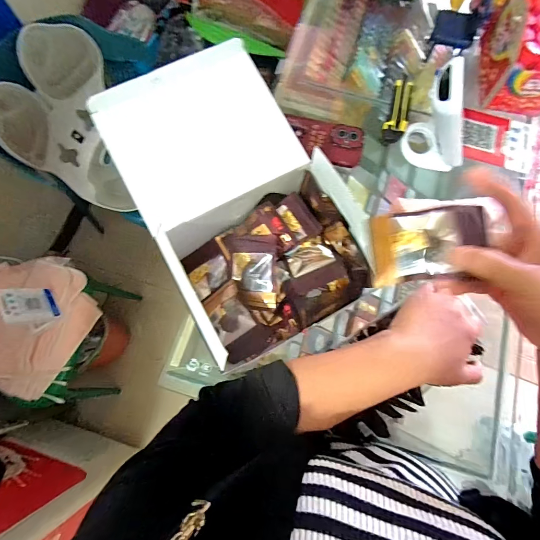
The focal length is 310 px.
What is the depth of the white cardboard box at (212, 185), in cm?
46.6
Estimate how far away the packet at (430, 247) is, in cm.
29.8
